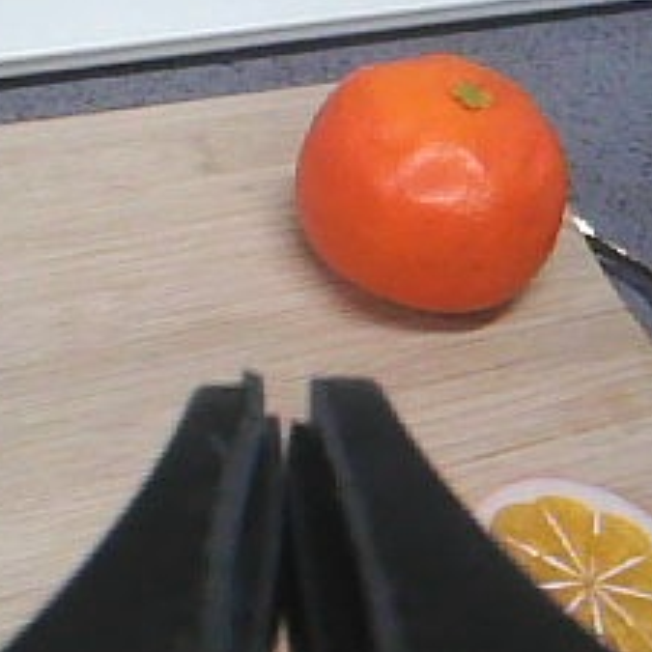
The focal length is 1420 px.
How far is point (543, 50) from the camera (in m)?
0.514
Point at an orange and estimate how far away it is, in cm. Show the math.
Position in the image: (433, 178)
Edges: (313, 121), (554, 242)
Size in pixels = √((554 − 313)² + (242 − 121)²) = 270 px
True size ≈ 6.8 cm
Distance from the camera = focal length × true size / size in pixels = 1420 × 6.8 / 270 = 35.8 cm
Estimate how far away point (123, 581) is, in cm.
8.6
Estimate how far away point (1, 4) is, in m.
0.482
